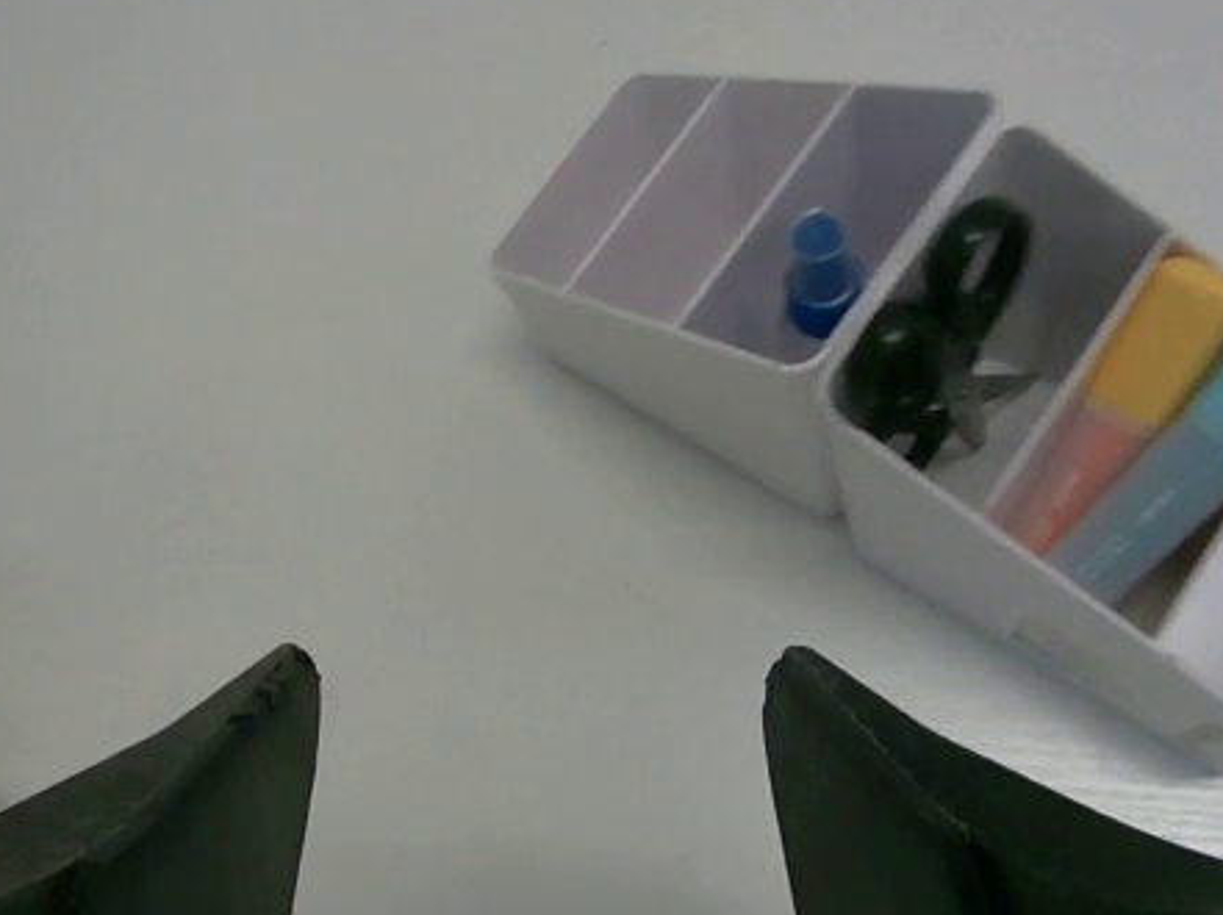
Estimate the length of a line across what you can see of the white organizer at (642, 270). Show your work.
Physical size: about 13.5 cm
Edge pixels: (871, 562), (1113, 190)
Size in the image = sqrt((1113 - 871)^2 + (562 - 190)^2) = 444 px
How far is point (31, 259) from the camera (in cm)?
55.3
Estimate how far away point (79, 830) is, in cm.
8.4
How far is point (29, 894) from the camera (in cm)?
6.8
